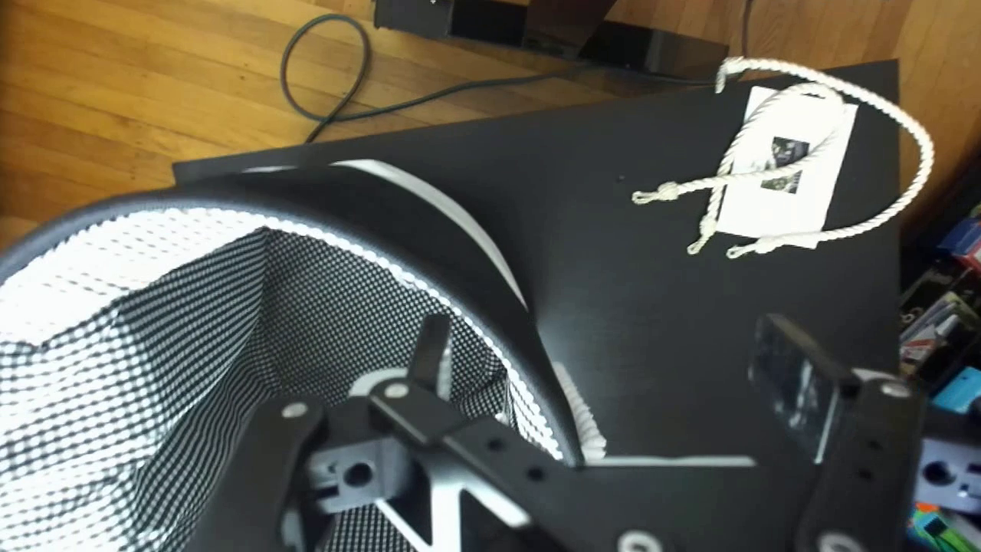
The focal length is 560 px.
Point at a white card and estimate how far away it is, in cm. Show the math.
Location: (771, 208)
Opposite edges: (768, 235), (805, 96)
Span in the image = sqrt((805 - 768)^2 + (235 - 96)^2) = 144 px
Actual span: about 17.4 cm
Distance from the camera = focal length * actual span / span in the image = 560 * 17.4 / 144 = 67.7 cm
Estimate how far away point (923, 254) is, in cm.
117.9
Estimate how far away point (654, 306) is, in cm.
74.9
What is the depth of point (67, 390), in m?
0.32
